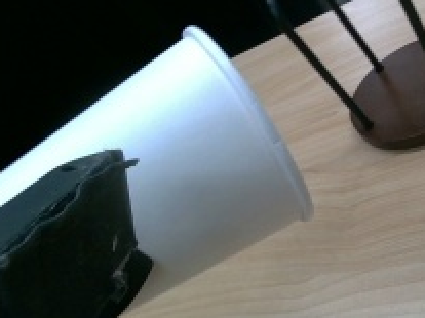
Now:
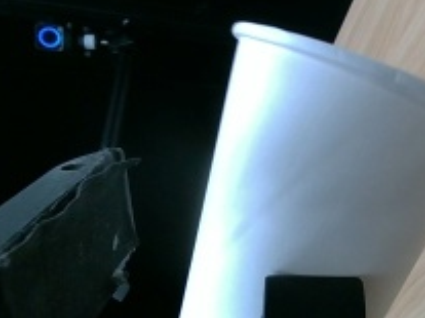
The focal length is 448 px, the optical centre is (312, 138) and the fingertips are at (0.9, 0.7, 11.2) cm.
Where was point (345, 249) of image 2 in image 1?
[164, 238]
